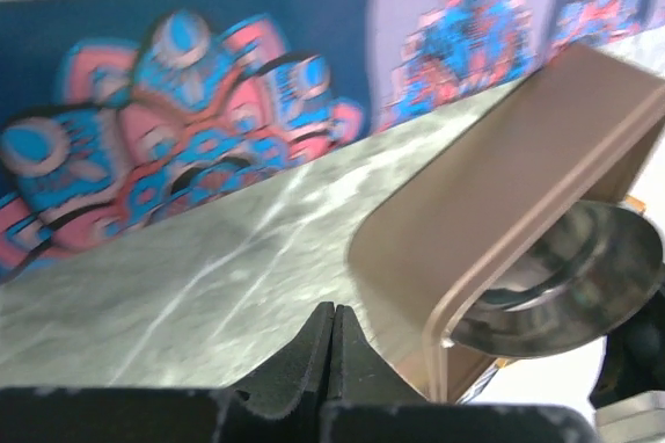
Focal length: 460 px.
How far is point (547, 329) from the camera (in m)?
0.306
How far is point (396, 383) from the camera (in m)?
0.083
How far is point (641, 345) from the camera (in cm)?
27.1
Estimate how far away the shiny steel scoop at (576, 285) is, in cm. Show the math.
Physical size ≈ 11.8 cm
Opposite edges: (504, 356), (644, 219)
Size in pixels = √((644 − 504)² + (356 − 219)²) = 196 px
Depth = focal length × physical size ÷ size in pixels = 460 × 11.8 ÷ 196 = 27.7 cm
